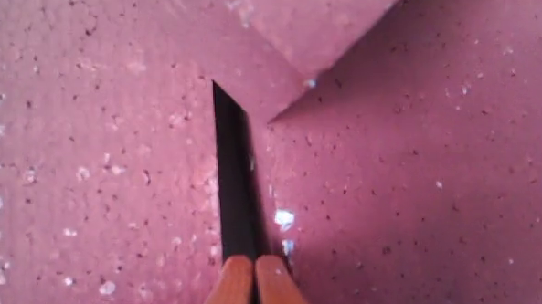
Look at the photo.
Input: If crop_x is updated from the skewed brick at pixel (77, 201)'s center x to the tilted brick at pixel (306, 11)'s center x, does the crop move toward the right or left?
Output: right
Input: In the camera image, which way does the gripper travel when it goes straight from the tilted brick at pixel (306, 11) over to the skewed brick at pixel (77, 201): left or right?
Output: left
